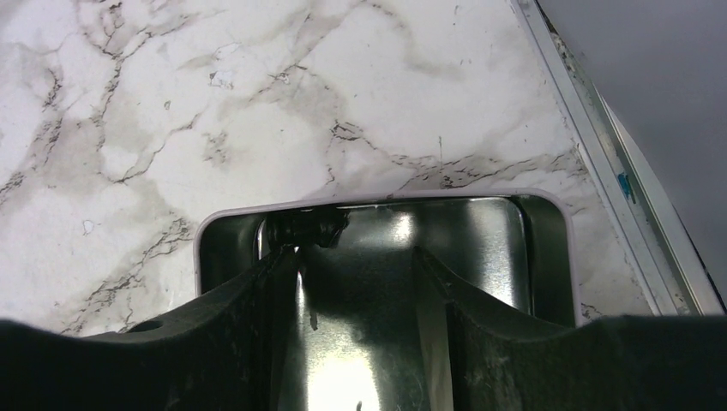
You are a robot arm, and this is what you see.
camera proximity point (99, 177) vs point (436, 248) - point (436, 248)
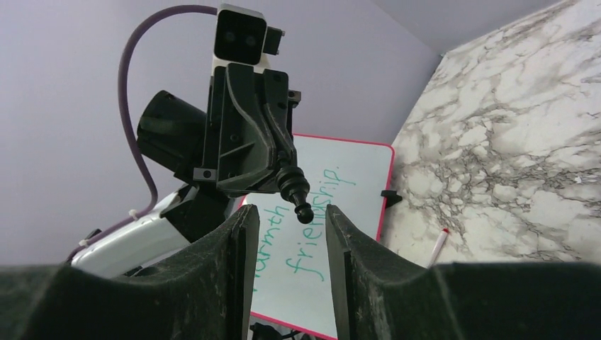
camera proximity point (411, 207) vs point (552, 190) - point (552, 190)
